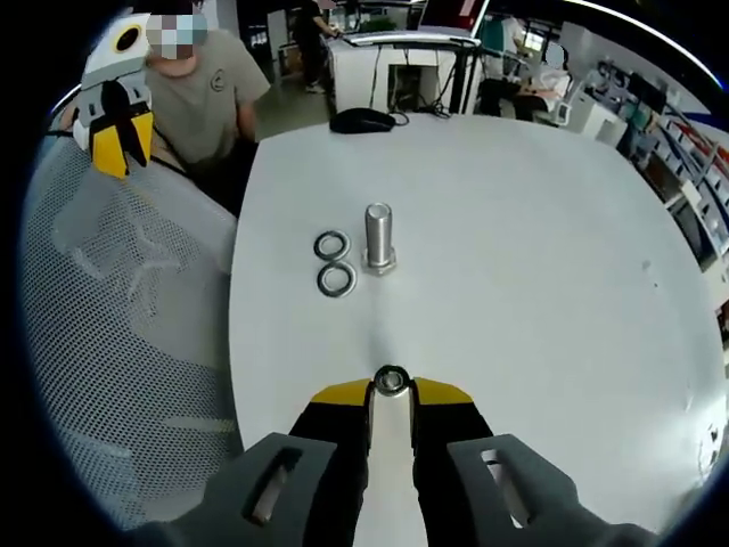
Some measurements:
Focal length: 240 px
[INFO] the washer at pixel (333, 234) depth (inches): 9.4
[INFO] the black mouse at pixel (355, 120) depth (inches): 13.4
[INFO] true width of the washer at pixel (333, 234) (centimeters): 3.7
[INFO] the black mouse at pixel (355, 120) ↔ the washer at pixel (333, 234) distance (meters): 0.237
